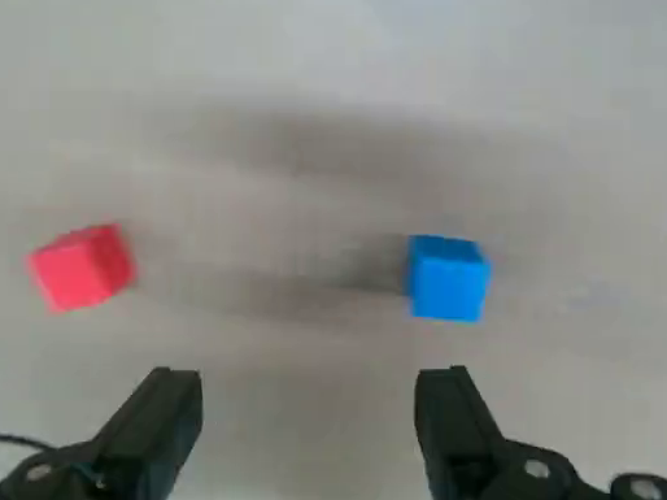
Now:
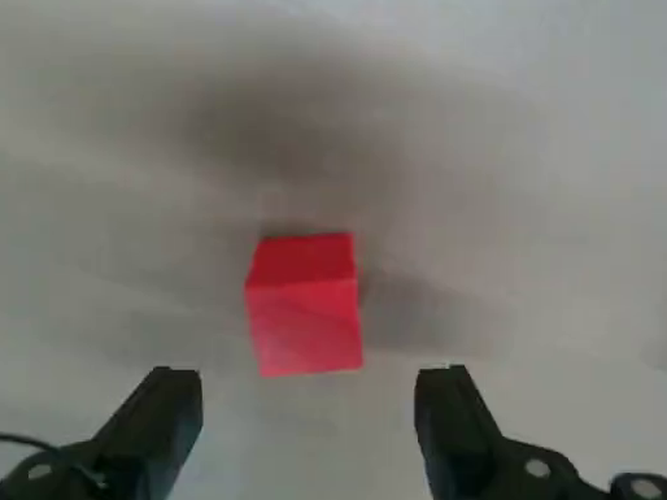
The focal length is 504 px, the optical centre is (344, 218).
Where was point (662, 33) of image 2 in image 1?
[257, 66]
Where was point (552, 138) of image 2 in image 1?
[215, 140]
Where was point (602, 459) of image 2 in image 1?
[347, 363]
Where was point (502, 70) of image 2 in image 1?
[169, 105]
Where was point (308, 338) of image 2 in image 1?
[69, 280]
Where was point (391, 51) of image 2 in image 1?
[101, 106]
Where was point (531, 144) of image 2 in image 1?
[204, 146]
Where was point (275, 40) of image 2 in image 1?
[36, 111]
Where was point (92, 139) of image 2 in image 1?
out of view
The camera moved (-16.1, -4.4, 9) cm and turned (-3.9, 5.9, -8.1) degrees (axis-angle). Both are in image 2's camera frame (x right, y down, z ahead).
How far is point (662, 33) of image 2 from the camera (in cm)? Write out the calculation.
In image 1: (257, 66)
Lens distortion: small
Corrected for the turn = (257, 66) rotated by (3.9, -5.9, 8.1) degrees = (226, 9)
Shift in x = 226 - 662 = -436 px
Pixels from centre = 226 - 344 = -118 px
Depth = (focal length * move right - pixels from centre * move ahead) / shift = (504 * (-16.1) - (-118) * 9) / (-436) = (-8114.4 - (-1062)) / (-436) = -7052.4 / (-436) = 16.2 cm
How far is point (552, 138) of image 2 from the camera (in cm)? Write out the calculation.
In image 1: (215, 140)
Lens distortion: small
Corrected for the turn = (215, 140) rotated by (3.9, -5.9, 8.1) degrees = (171, 79)
Shift in x = 171 - 552 = -381 px
Pixels from centre = 171 - 344 = -173 px
Depth = (focal length * move right - pixels from centre * move ahead) / shift = (504 * (-16.1) - (-173) * 9) / (-381) = (-8114.4 - (-1557)) / (-381) = -6557.4 / (-381) = 17.2 cm
